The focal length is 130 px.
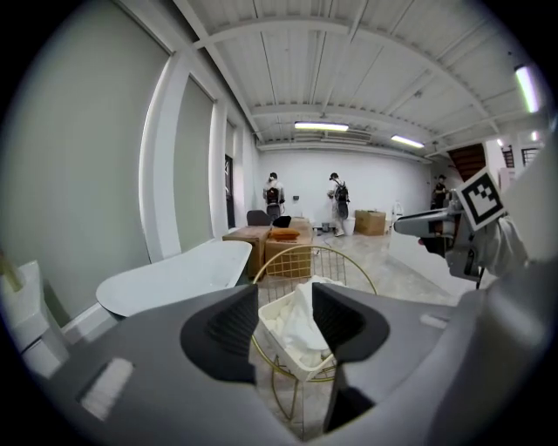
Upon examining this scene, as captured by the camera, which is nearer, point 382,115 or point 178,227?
point 178,227

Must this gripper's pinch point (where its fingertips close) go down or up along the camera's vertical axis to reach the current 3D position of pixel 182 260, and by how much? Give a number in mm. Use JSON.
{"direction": "down", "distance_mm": 249}

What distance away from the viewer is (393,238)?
5.877ft

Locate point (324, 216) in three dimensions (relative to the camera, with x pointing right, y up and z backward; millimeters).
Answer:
(1298, 136, -3759)

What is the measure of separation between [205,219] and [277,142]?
316.9 cm

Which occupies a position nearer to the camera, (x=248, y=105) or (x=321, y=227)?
(x=248, y=105)

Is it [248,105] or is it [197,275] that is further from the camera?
[248,105]

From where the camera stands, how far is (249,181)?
111.83 inches

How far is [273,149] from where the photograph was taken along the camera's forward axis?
347.4 cm

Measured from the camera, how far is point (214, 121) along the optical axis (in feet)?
4.876

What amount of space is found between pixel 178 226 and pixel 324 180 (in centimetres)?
362.0

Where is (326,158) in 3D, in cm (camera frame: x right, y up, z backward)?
(133.5, 184.9, -350.7)

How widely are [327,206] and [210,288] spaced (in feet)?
11.524

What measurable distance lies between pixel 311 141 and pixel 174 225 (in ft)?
11.825

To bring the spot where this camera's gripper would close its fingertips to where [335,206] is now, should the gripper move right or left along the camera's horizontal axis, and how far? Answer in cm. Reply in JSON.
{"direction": "right", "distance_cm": 136.6}

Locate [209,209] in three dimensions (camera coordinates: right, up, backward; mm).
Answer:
(-978, 159, -1666)

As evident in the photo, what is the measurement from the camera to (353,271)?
1560 mm

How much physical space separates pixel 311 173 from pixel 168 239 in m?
3.637

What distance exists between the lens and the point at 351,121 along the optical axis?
2379mm

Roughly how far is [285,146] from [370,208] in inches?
124.10

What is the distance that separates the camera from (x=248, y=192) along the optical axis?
2.789 meters

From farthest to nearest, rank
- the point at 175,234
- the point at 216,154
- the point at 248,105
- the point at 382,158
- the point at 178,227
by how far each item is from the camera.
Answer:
the point at 382,158
the point at 248,105
the point at 216,154
the point at 178,227
the point at 175,234

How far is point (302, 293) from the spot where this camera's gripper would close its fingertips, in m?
0.292

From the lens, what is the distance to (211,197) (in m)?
1.655

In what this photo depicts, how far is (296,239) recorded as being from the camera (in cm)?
161.6

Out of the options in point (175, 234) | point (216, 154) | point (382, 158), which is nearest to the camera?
point (175, 234)

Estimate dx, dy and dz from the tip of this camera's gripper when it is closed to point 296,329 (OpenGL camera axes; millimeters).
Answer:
(34, -233, -174)
